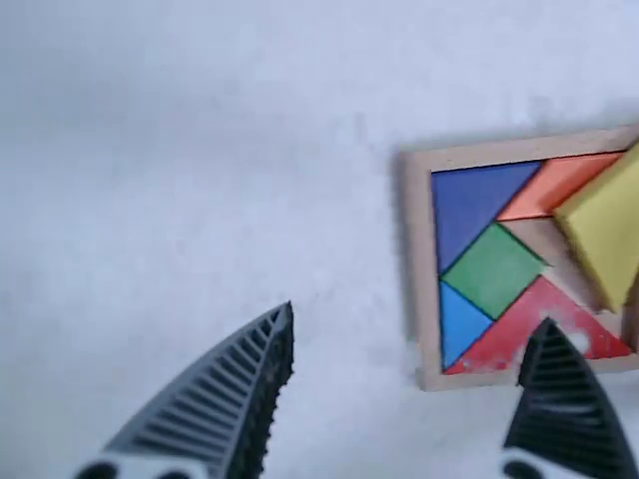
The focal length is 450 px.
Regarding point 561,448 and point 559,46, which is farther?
point 559,46

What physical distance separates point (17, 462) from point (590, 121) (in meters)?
0.333

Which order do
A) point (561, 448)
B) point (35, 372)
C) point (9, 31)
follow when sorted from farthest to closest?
point (35, 372) > point (9, 31) > point (561, 448)

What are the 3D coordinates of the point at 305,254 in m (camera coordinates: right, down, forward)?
(-0.007, 0.007, 0.214)

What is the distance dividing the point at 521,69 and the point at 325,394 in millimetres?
180

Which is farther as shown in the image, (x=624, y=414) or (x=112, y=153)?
(x=624, y=414)

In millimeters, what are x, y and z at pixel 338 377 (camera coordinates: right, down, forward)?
(10, 71, 232)

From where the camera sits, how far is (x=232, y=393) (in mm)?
95

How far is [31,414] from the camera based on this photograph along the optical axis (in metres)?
0.230

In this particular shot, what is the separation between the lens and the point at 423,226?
20.9cm

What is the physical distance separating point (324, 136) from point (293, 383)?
4.92 inches

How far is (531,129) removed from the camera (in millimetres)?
205

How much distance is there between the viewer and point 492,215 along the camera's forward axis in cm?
20.8

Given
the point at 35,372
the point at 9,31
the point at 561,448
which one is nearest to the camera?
the point at 561,448

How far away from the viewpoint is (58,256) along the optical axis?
0.684 ft

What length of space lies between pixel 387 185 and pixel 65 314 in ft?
0.540

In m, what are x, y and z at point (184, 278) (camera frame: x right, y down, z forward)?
(-0.064, 0.018, 0.214)

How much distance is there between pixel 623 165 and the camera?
20.0 cm

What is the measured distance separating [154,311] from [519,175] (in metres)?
0.182

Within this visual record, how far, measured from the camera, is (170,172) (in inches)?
7.91

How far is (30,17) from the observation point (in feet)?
0.599

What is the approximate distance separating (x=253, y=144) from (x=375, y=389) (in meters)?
0.138
